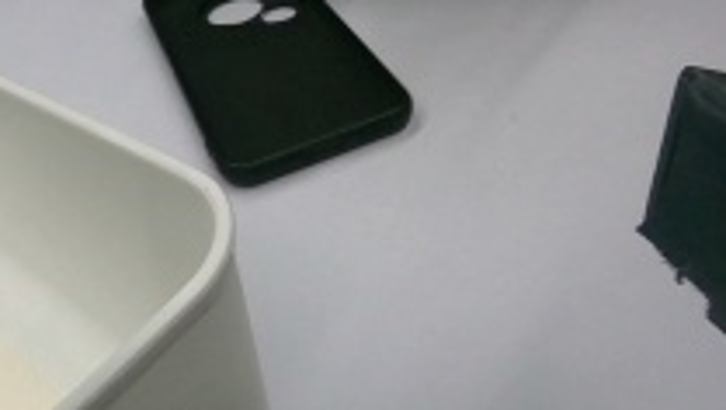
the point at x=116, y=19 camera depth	38.7 cm
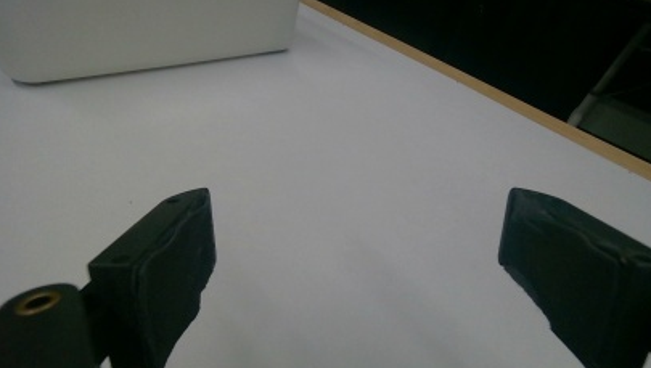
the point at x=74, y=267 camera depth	16.7 cm
